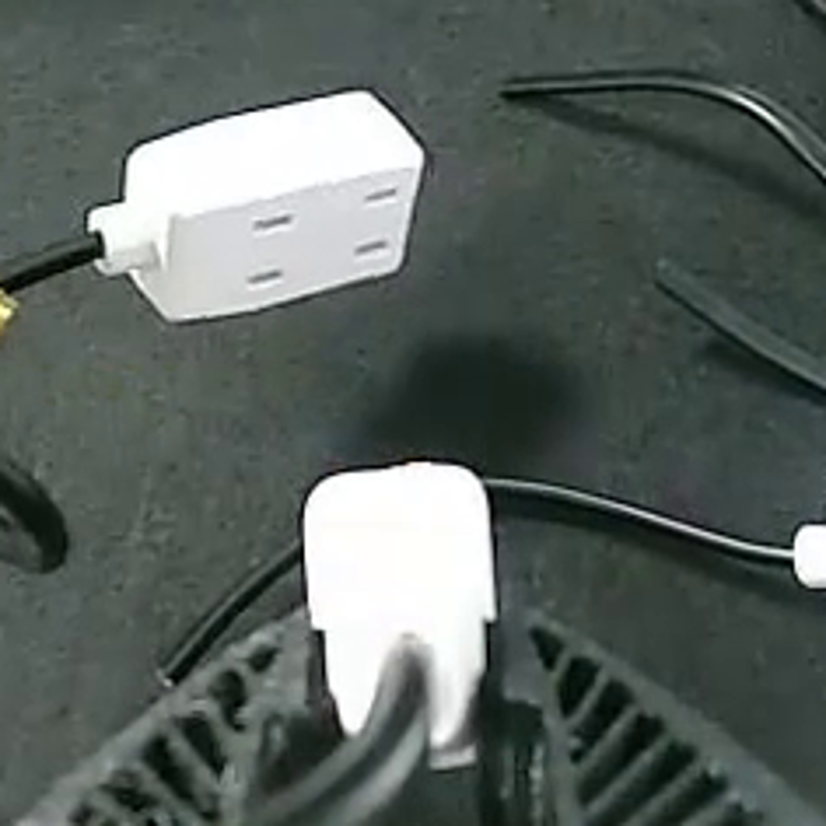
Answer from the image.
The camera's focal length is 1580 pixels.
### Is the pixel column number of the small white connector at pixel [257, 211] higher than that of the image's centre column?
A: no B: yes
A: no

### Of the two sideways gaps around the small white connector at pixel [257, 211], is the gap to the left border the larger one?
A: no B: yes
A: no

